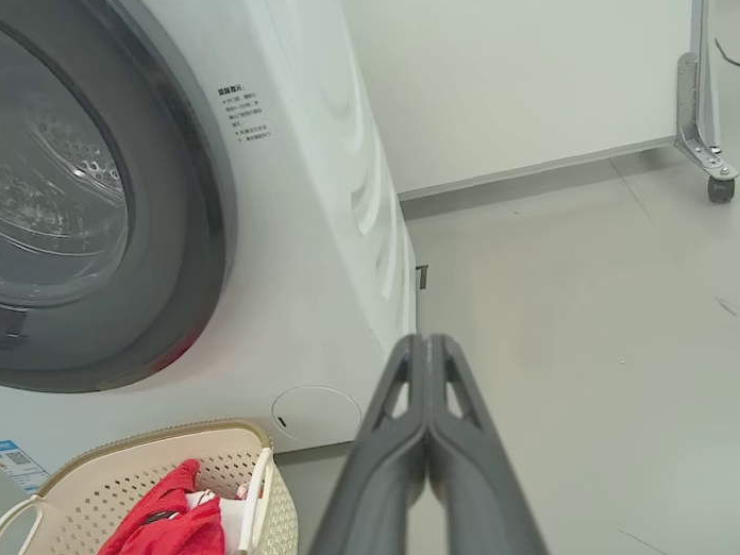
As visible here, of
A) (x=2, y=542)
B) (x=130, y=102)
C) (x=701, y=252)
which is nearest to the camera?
(x=130, y=102)

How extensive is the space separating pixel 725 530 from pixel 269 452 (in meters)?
0.481

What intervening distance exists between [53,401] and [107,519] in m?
0.167

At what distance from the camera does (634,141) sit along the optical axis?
1074 mm

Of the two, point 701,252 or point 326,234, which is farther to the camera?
point 701,252

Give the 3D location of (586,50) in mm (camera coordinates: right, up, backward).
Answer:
(406, 427, -996)

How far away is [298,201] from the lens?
505 mm

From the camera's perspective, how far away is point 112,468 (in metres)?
0.633

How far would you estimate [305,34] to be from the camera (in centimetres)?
58.5

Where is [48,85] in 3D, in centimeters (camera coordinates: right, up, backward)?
(-26.5, 15.7, -45.4)

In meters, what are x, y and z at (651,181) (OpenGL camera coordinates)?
(0.596, 0.206, -1.087)

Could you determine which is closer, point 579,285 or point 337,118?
point 337,118

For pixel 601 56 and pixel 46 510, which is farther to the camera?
pixel 601 56

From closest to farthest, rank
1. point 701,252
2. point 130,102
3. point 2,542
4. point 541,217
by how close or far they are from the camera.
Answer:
point 130,102 → point 2,542 → point 701,252 → point 541,217

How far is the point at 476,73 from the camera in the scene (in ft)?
3.386

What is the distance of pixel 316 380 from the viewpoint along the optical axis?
0.625 metres

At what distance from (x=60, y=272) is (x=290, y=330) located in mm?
257

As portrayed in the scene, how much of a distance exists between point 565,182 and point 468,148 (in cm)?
26.2

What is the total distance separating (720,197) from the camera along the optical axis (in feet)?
3.065

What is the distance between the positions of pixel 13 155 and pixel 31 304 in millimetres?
157

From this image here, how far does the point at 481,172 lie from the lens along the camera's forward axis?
1.138 m

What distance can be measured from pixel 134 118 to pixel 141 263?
0.451 ft

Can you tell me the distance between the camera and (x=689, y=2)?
94.4cm
